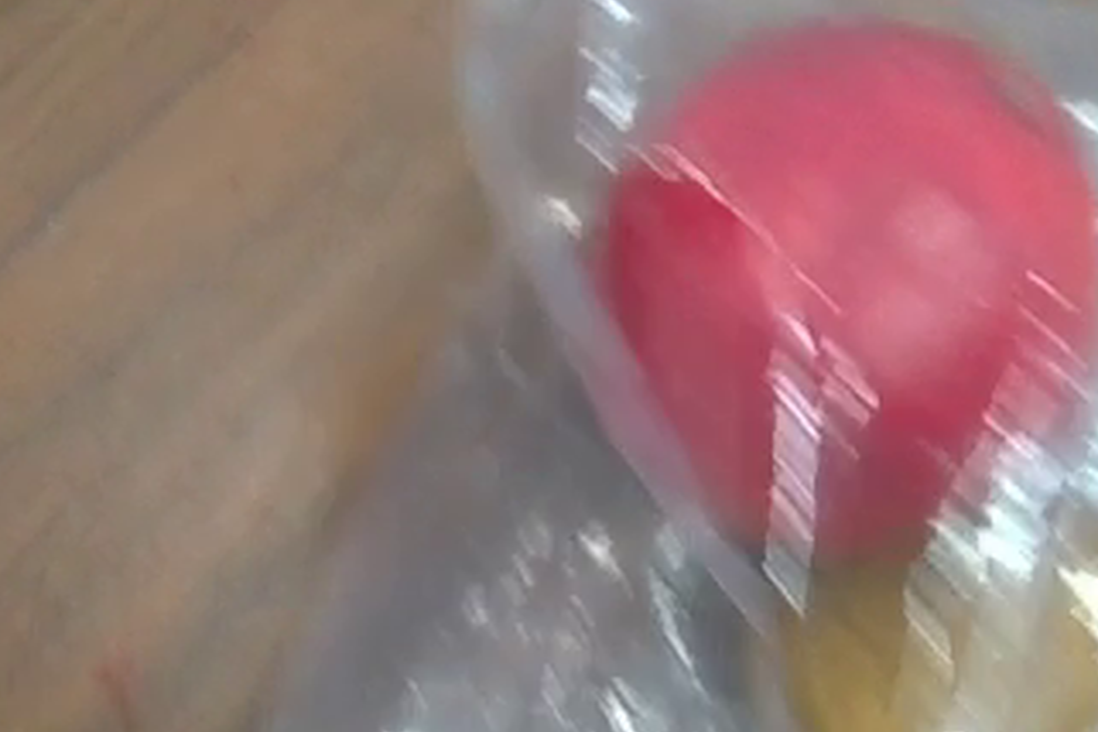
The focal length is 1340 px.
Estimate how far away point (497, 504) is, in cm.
24.8
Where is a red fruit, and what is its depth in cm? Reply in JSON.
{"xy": [860, 220], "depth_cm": 16.9}
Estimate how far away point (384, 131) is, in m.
0.24
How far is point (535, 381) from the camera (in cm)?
24.3
